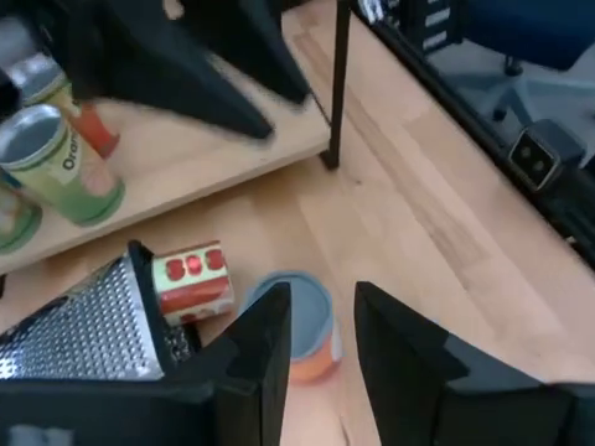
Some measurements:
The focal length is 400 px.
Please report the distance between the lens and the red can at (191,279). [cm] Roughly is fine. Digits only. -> 32
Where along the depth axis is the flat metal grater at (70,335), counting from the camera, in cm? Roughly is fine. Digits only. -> 31
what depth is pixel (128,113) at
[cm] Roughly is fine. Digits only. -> 48
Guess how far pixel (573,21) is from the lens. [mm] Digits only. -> 907
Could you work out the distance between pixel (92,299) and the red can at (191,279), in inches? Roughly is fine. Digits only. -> 3
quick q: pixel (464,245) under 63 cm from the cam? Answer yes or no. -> Yes.
